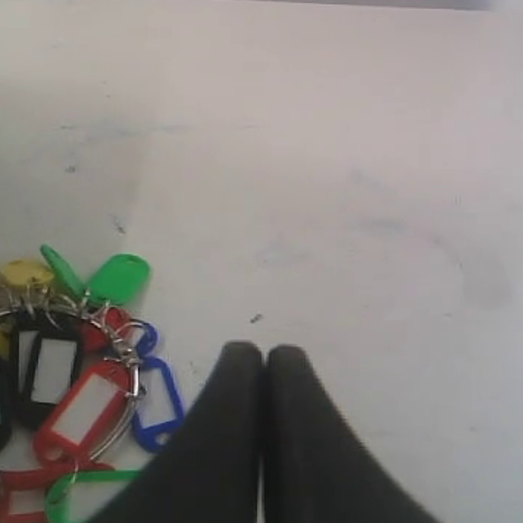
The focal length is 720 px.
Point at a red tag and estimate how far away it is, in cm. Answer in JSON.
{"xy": [87, 410], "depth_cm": 29.9}
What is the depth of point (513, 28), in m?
0.67
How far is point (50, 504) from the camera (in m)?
0.27
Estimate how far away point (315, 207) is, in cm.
43.0
